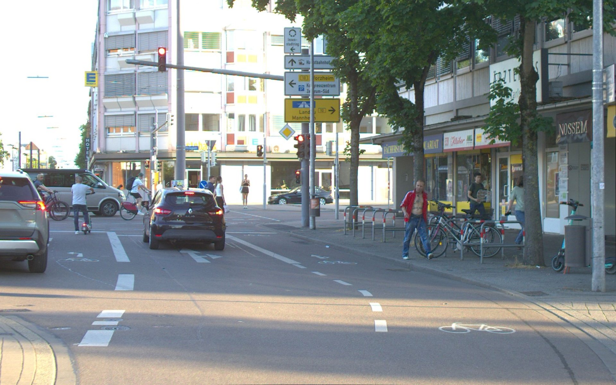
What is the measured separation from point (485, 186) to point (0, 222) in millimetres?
16932

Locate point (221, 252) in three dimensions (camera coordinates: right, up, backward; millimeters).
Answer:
(-1857, -1394, -24304)

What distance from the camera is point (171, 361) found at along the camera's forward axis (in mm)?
8909

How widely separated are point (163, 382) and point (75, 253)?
1526cm

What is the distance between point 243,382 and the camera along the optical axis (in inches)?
318

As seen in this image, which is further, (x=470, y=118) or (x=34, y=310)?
(x=470, y=118)

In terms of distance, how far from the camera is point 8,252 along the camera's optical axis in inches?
670

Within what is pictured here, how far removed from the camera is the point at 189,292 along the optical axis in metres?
15.1

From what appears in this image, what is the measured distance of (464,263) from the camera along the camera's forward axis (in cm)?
2116

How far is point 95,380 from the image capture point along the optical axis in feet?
26.1

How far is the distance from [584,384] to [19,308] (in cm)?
699

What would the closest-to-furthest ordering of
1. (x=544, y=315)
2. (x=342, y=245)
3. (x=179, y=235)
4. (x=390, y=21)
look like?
(x=544, y=315) < (x=390, y=21) < (x=179, y=235) < (x=342, y=245)

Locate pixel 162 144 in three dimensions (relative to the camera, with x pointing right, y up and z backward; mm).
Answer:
(-10082, 3075, -77053)

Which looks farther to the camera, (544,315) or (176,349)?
(544,315)

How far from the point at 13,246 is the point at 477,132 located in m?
16.9

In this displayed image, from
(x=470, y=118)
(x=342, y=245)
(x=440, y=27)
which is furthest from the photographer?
(x=470, y=118)

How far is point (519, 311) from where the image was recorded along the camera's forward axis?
1317cm

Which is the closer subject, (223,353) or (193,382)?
(193,382)

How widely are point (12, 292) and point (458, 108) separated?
25.0 metres

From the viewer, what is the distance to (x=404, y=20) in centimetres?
1776

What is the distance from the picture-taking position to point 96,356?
9030mm

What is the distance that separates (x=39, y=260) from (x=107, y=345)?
26.5 ft

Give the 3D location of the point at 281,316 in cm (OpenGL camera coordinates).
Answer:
(-27, -140, -1209)
